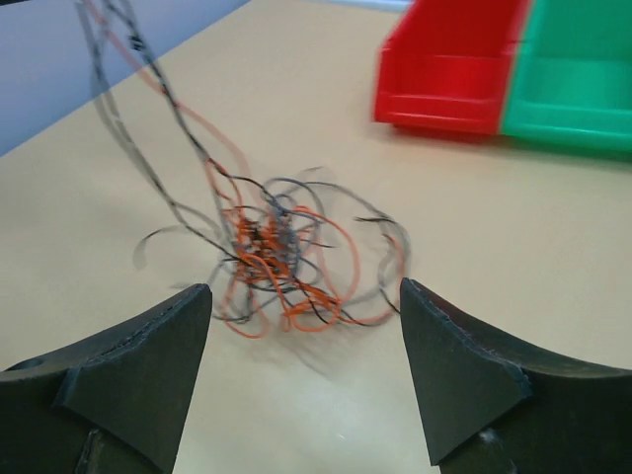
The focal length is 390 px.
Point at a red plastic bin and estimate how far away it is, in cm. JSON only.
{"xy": [448, 51], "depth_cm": 47.2}
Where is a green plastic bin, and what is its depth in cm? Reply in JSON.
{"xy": [571, 84], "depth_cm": 40.0}
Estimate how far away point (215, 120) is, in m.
0.499
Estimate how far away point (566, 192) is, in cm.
32.2
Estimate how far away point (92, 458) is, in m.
0.072
